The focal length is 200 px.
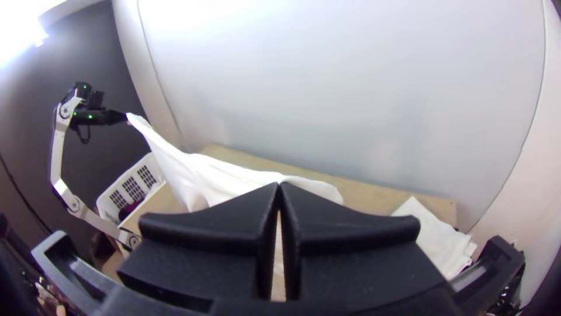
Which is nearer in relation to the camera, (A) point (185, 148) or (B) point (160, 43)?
(B) point (160, 43)

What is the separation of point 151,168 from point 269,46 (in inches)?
42.82

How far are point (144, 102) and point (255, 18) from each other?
1.291 metres

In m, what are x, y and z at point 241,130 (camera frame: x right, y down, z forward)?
(-0.189, -0.016, 0.940)

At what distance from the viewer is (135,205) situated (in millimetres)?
995

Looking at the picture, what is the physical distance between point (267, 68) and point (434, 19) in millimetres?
570

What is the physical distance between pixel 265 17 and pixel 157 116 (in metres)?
1.225

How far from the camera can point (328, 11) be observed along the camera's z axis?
18.90 inches

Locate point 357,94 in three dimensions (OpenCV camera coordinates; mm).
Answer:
(237, -123, 585)

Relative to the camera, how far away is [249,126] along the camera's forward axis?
89.3cm

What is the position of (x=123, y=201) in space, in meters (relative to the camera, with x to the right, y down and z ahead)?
(-1.020, 0.436, 0.942)

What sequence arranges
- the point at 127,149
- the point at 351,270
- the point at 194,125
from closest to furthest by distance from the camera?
the point at 351,270
the point at 194,125
the point at 127,149

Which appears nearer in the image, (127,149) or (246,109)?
(246,109)

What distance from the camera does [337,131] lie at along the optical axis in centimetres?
69.7

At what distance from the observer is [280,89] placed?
2.324ft

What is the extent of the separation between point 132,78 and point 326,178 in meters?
1.634

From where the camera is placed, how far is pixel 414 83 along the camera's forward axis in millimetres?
473

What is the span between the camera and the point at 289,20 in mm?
545

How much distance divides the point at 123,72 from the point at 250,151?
1.351 meters

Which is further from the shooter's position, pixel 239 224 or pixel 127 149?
pixel 127 149

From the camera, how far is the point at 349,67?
1.800 ft

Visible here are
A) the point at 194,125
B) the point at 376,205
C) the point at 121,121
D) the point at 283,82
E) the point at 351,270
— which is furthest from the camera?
the point at 194,125

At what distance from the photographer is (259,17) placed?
1.909 feet
